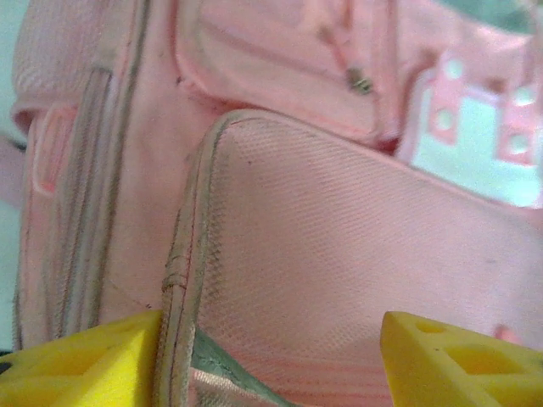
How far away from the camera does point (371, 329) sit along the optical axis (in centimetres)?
14.1

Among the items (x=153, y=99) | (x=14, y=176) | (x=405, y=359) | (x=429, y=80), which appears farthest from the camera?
(x=429, y=80)

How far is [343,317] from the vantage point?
0.136m

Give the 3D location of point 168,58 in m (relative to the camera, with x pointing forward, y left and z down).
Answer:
(0.140, 0.043, -0.061)

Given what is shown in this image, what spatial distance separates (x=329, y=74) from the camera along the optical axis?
0.581 ft

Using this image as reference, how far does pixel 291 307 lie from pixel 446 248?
9.7 centimetres

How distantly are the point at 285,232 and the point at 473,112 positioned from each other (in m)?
0.159

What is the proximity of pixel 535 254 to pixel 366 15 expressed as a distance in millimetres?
175

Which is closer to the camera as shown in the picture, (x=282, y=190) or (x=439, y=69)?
(x=282, y=190)

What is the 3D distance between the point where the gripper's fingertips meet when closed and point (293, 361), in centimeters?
3.6

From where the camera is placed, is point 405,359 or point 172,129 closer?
point 405,359

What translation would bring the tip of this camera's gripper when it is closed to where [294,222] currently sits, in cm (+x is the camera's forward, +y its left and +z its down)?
(4.4, -0.9, -2.7)

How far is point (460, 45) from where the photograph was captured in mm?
219

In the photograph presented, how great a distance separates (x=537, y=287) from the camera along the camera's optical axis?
193mm

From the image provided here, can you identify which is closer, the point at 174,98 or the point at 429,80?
the point at 174,98

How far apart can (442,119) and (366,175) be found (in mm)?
76

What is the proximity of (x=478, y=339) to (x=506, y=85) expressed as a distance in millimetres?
218

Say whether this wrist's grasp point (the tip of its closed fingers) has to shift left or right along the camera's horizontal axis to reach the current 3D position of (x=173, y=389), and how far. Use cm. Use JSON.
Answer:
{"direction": "left", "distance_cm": 2.4}

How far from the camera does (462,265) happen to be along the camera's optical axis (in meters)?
0.175

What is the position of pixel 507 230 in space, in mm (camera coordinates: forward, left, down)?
(195, -140, 15)

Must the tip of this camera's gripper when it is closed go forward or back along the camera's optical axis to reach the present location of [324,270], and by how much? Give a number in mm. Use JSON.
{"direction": "forward", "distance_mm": 45}

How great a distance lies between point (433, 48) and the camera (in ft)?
0.691

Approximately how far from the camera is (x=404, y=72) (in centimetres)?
19.9

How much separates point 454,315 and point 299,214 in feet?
0.314

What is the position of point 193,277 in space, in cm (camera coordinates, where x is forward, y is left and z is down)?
(9.4, 2.2, 2.0)

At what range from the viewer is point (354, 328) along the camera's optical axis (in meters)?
0.137

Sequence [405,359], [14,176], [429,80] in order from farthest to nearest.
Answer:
[429,80] → [14,176] → [405,359]
